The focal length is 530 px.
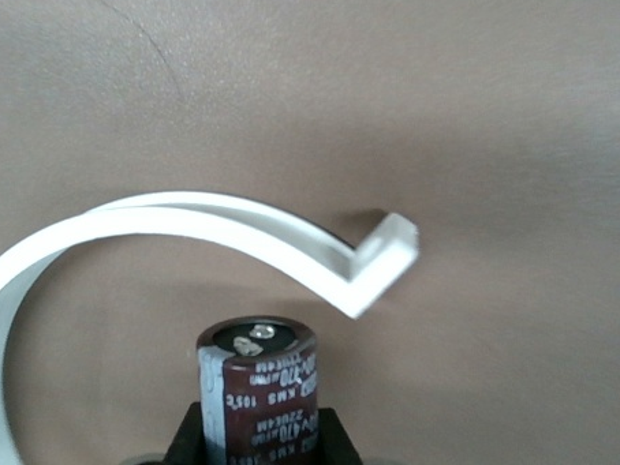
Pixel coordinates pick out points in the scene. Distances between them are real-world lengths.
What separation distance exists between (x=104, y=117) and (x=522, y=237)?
0.425 ft

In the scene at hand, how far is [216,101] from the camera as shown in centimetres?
15.5

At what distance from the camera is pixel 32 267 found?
0.497 feet

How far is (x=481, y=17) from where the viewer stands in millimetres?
144

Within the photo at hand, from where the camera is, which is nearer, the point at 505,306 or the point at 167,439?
the point at 505,306

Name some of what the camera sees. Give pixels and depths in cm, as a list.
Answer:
- dark-brown electrolytic capacitor [257,438]: 12.3 cm
- white curved strip [134,222]: 13.9 cm

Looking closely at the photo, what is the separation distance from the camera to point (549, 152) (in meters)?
0.151

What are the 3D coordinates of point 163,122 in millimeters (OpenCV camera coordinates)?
(-44, -33, 158)

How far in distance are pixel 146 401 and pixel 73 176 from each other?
80 millimetres

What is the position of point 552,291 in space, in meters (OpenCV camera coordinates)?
(0.073, 0.018, 0.160)

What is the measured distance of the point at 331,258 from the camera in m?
0.146

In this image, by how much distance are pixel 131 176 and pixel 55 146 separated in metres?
0.026

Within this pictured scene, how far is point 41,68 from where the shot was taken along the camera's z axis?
0.157 metres

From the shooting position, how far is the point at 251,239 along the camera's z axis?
0.138 m

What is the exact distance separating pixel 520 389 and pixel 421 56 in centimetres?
10.7

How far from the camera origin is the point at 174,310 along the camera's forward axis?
0.172 metres

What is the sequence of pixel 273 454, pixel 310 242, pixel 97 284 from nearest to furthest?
pixel 273 454
pixel 310 242
pixel 97 284

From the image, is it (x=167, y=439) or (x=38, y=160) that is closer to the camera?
(x=38, y=160)
